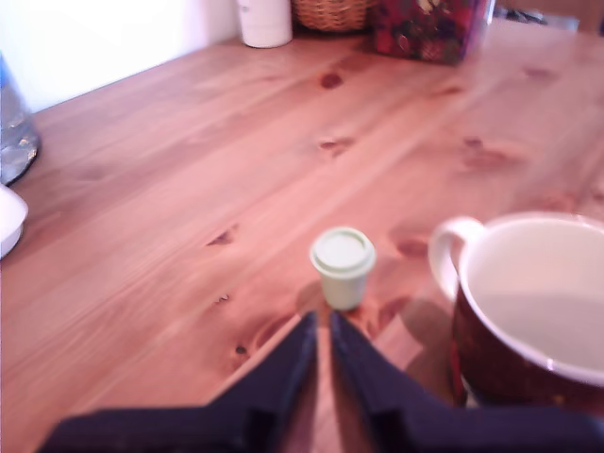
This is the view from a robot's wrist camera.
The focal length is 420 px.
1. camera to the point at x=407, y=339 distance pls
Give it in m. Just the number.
0.241
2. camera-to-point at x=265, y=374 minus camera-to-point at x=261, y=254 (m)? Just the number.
-0.208
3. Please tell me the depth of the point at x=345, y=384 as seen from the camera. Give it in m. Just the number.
0.093
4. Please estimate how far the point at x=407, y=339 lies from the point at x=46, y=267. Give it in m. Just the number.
0.250
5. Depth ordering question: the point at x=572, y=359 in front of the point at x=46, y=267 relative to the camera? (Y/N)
Y
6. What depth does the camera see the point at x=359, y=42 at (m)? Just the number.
0.578
